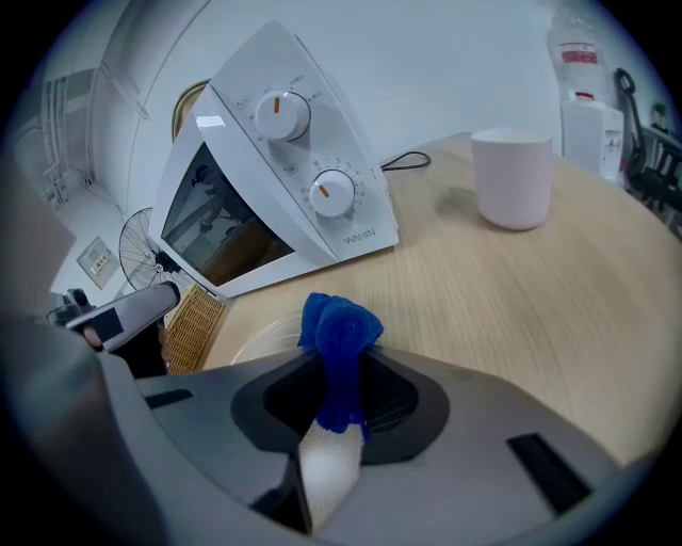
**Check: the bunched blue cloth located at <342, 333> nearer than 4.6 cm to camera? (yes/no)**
no

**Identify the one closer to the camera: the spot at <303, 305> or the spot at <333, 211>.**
spot at <333, 211>

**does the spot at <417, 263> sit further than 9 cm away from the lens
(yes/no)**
yes

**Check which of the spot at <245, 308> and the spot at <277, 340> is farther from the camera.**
spot at <245, 308>

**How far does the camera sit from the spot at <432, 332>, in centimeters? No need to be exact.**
11

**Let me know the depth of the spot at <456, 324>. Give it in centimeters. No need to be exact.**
11

